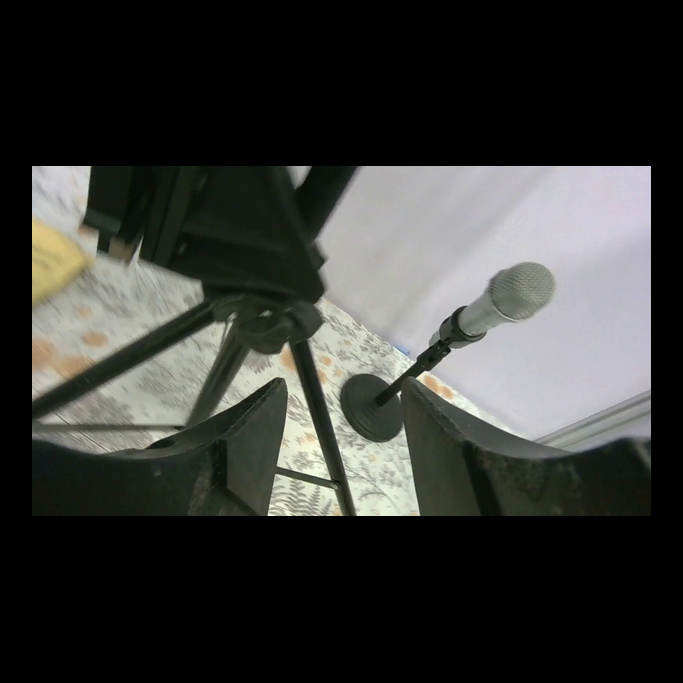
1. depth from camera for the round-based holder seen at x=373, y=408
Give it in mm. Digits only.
482
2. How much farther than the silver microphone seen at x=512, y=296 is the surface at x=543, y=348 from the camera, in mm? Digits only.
301
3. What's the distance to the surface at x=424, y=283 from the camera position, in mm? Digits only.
560
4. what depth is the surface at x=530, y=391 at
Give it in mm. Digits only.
630
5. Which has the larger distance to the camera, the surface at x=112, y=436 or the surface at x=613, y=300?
surface at x=613, y=300
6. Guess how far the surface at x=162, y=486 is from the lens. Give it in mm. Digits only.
51
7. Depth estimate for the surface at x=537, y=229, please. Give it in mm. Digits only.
464
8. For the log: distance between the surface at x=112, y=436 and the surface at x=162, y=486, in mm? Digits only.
326
